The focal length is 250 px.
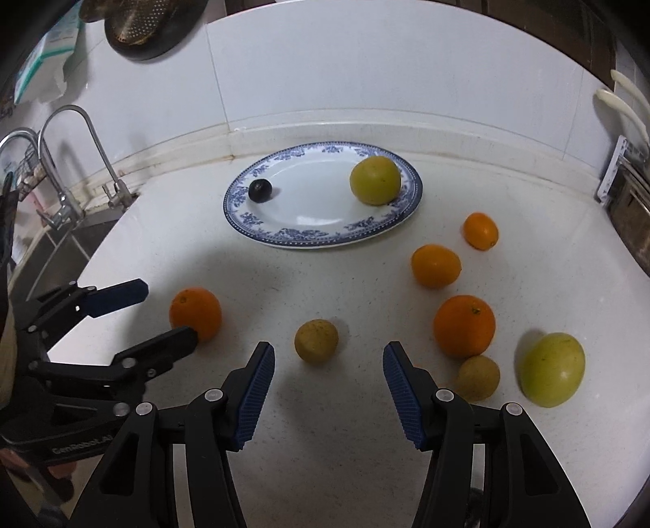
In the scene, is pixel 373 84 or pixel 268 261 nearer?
pixel 268 261

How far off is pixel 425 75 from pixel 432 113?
0.061 meters

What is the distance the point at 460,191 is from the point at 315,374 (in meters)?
0.259

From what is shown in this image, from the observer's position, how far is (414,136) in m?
0.303

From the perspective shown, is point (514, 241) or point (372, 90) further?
point (372, 90)

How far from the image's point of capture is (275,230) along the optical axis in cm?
21.5

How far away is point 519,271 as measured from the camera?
0.592ft

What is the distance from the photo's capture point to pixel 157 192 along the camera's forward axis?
33.3cm

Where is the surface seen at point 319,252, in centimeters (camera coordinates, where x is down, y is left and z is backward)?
(-2.2, 0.8, -20.9)

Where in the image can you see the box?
(48, 60)

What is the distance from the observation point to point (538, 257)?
0.618 feet

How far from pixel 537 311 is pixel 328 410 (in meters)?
0.183

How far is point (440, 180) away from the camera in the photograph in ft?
0.896

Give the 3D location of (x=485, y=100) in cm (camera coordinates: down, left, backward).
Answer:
(-25.9, -22.6, -23.8)

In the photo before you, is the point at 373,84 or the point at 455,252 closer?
the point at 455,252

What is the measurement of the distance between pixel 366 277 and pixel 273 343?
0.278 ft

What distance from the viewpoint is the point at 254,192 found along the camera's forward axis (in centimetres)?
24.7

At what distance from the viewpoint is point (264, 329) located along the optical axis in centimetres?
16.8
